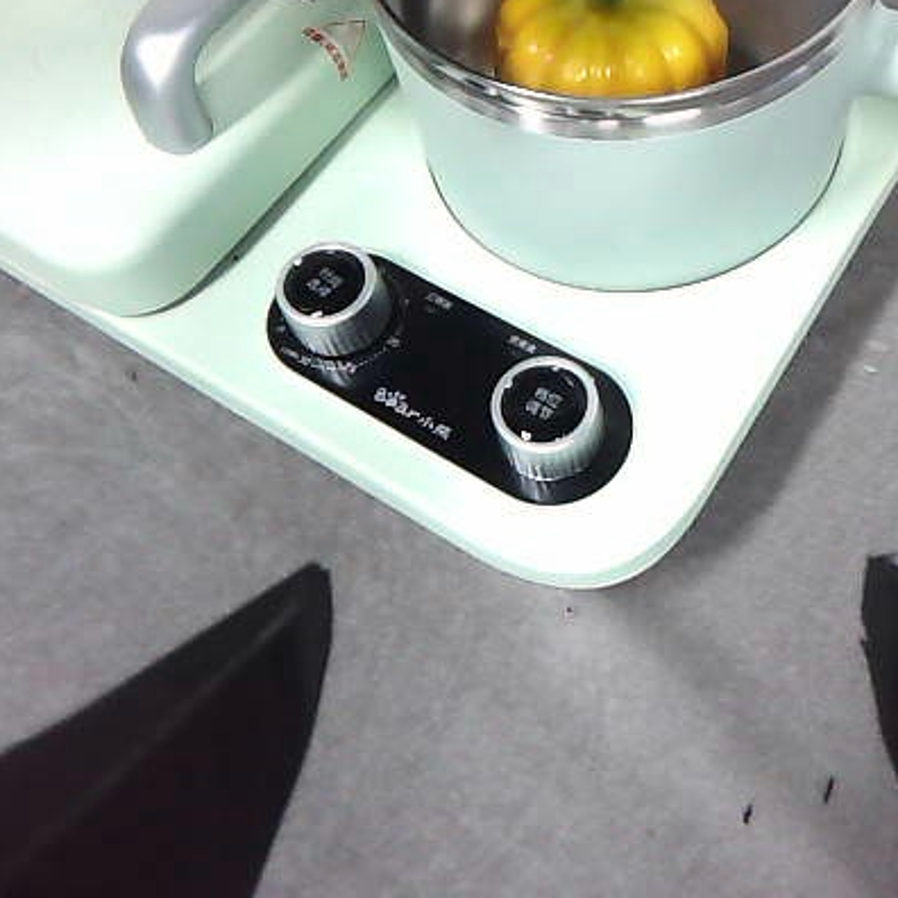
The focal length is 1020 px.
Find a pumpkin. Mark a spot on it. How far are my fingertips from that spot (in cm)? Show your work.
Where the fingertips would meet: pixel (600, 595), depth ≈ 12.3 cm
Pumpkin: pixel (613, 19), depth ≈ 33.9 cm
Ahead = object depth − fingertip depth = 33.9 − 12.3 = 21.6 cm
Right of the fingertips ≈ 0.6 cm
Down from the fingertips ≈ -13.9 cm
Straight-line distance = √(ahead² + right² + down²) = √(21.6² + 0.6² + (-13.9)²) = 25.7 cm
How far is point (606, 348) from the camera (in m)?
0.336
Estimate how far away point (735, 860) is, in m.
0.310
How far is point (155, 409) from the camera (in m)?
0.399
